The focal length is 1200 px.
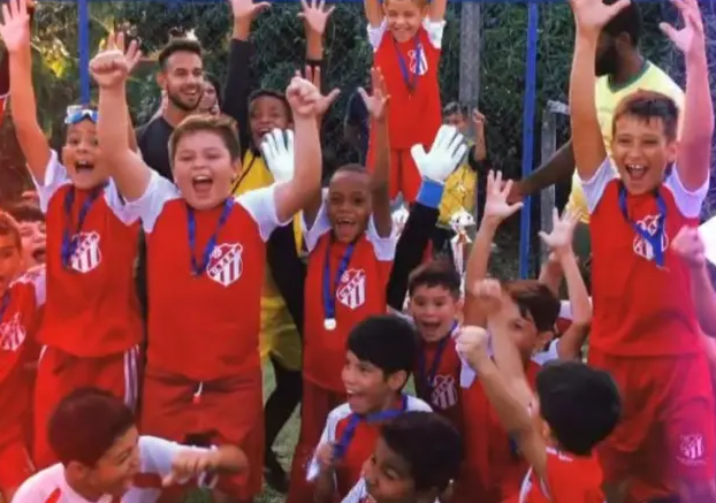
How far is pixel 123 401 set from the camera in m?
3.95

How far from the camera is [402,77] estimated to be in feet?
17.8

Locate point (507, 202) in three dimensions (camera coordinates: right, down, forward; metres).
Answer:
(0.55, -0.18, 4.47)

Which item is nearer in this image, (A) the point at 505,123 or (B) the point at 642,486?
(B) the point at 642,486

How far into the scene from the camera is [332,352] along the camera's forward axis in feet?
13.6

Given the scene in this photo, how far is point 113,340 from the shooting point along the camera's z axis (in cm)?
397

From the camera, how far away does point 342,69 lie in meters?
9.68

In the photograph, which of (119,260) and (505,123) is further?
(505,123)

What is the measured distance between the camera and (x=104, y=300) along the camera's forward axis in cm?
397

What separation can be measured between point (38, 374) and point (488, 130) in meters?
5.56

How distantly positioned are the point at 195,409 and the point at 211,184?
0.71 m

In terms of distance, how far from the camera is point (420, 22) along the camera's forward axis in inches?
211

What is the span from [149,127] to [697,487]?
2.46 m

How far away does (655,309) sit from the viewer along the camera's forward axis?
372 centimetres

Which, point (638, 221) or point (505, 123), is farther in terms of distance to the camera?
point (505, 123)

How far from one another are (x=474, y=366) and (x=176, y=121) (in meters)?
1.82

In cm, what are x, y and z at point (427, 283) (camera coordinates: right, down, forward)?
(24, 11, 415)

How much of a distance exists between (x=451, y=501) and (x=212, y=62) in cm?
601

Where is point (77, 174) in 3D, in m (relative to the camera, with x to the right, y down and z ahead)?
(-0.94, -0.26, 4.03)

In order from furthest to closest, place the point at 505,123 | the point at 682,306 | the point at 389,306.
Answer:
the point at 505,123 → the point at 389,306 → the point at 682,306

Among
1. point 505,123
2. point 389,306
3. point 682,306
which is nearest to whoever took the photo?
point 682,306

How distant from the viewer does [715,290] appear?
13.0 feet

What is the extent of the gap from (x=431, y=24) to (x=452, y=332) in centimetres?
182
